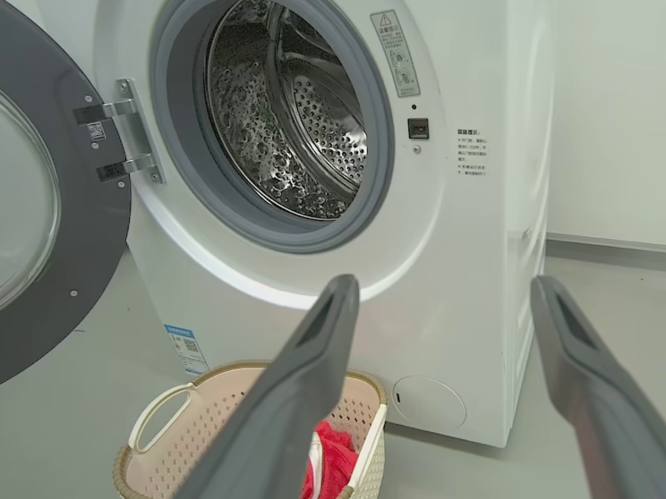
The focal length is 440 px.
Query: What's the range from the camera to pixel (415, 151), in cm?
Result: 44.0 centimeters.
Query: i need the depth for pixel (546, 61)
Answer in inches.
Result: It's 22.0 inches away.
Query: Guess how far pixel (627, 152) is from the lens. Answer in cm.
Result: Depth: 81.3 centimeters.
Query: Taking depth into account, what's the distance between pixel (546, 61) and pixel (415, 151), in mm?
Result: Just about 282 millimeters.
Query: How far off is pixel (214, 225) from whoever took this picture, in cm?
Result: The camera is 62.9 centimeters from pixel (214, 225).
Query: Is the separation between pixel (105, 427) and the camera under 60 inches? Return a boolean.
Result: true
